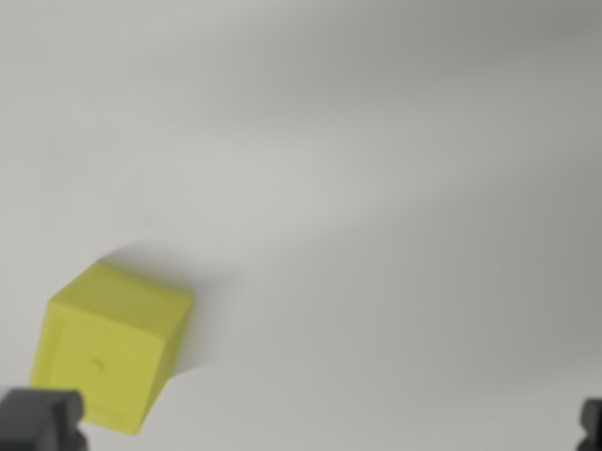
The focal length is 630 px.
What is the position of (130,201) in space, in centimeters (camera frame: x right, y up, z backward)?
(-8.7, 1.2, -32.8)

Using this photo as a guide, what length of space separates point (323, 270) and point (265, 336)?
0.163 ft

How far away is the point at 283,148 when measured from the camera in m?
0.314

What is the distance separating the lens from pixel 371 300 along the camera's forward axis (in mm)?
331

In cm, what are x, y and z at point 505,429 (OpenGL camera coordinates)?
(11.4, -11.4, -34.3)

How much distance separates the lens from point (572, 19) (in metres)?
0.286

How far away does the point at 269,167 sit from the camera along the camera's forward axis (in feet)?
1.040

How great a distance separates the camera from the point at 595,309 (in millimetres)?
321

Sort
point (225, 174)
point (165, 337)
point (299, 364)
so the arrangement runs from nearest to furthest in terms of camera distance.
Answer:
point (165, 337) → point (225, 174) → point (299, 364)

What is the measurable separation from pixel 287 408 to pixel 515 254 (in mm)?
151

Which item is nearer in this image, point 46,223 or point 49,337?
point 49,337

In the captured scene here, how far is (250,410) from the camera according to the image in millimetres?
354

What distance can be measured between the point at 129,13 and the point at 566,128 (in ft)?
0.703

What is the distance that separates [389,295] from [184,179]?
12.1 cm

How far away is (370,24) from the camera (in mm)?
295

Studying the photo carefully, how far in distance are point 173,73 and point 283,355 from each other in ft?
0.515

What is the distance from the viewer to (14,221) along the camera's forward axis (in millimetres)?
337

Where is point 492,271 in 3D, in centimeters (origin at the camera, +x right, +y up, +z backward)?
(9.9, -2.4, -32.0)

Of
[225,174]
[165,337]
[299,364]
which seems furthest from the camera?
[299,364]

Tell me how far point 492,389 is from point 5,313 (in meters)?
0.267

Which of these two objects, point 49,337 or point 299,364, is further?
point 299,364

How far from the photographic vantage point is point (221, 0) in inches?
11.76
